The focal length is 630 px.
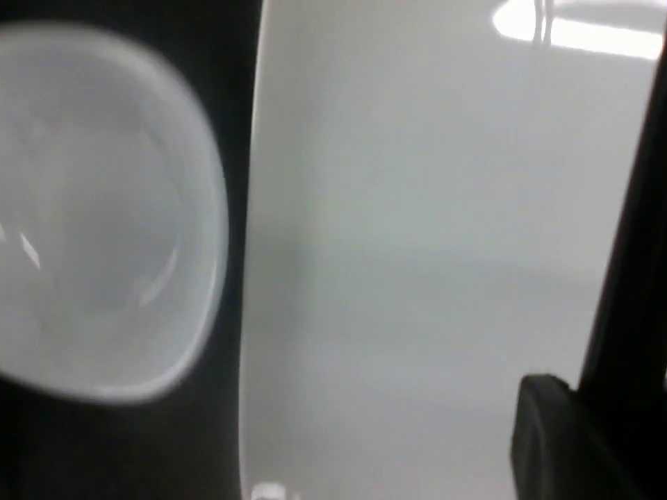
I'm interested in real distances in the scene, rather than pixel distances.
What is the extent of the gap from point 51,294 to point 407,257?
0.165 meters

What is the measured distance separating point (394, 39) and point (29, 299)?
0.198 m

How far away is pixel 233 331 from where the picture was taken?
278 mm

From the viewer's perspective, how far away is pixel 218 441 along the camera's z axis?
0.289 meters

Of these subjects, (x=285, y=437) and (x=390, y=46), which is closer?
(x=390, y=46)

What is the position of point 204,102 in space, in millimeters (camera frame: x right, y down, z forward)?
(-52, -60, 260)

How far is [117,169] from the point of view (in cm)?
27.3

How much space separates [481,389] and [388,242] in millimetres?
71

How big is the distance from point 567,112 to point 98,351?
0.733ft

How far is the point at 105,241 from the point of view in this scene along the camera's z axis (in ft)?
0.933

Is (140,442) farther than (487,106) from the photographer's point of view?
Yes

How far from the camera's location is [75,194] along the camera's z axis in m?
0.282

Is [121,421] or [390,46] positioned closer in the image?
[390,46]

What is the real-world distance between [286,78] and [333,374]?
0.404 ft

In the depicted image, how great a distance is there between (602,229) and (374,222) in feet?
0.282

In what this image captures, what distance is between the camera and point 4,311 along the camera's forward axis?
290 millimetres

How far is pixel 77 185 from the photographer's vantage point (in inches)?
11.04

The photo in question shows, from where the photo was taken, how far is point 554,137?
228 mm

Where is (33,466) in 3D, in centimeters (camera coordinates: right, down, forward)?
(-14.7, 10.6, 31.6)

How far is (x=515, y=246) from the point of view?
240 millimetres

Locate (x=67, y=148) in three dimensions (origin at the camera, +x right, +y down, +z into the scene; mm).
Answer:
(-111, -43, 272)
